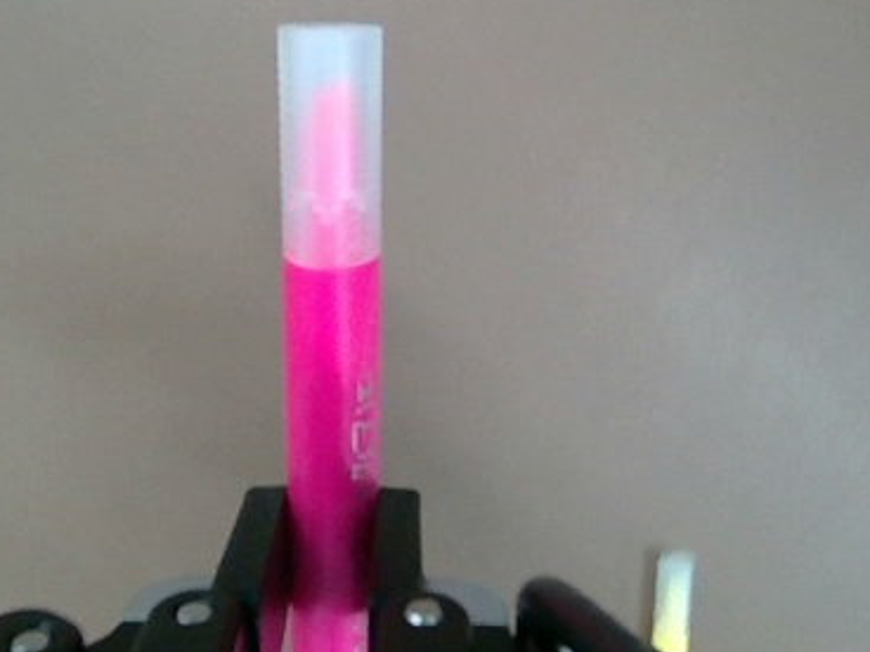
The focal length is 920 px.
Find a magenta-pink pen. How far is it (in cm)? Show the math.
Position in the image: (332, 353)
Edge pixels: (284, 400), (379, 400)
Size in the image = 379 − 284 = 95 px
Physical size ≈ 1.5 cm
Distance = focal length × physical size ÷ size in the image = 920 × 1.5 ÷ 95 = 14.5 cm
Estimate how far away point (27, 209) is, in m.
0.352
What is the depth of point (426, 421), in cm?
39.0
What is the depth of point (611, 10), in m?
0.371
